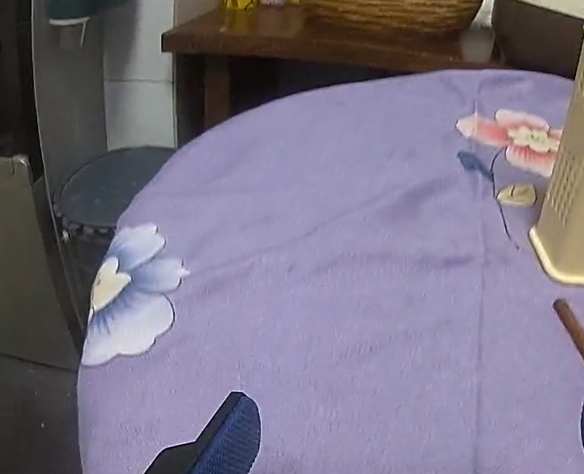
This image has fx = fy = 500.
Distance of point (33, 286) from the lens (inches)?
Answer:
roughly 36.2in
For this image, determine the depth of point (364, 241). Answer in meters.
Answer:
roughly 0.307m
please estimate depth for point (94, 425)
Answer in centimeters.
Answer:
roughly 19.7cm
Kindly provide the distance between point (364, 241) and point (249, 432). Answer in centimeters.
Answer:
roughly 20.6cm
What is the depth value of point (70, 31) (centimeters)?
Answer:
roughly 72.6cm
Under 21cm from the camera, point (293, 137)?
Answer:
nope
